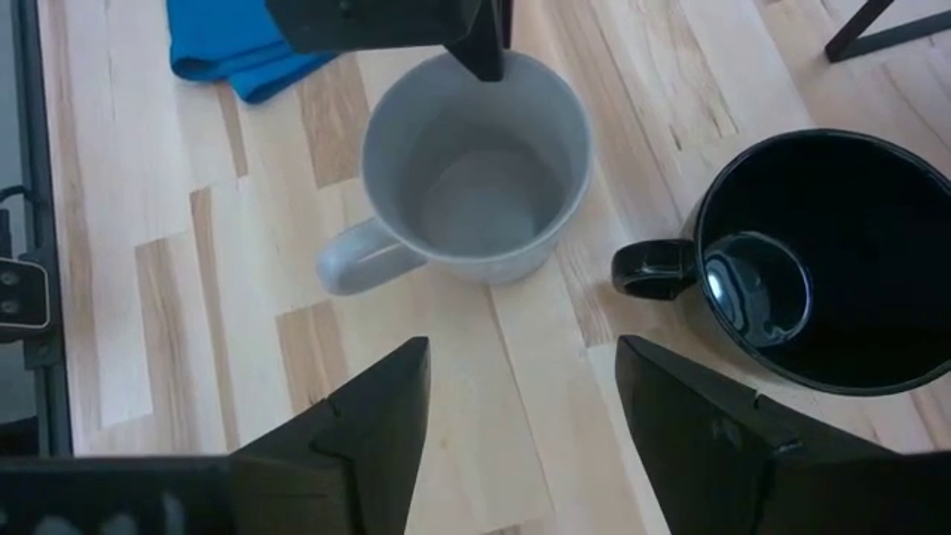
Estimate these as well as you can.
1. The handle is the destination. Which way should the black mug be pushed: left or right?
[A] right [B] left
B
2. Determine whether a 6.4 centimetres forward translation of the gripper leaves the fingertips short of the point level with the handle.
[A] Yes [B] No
A
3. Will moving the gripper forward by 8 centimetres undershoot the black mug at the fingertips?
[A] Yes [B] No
A
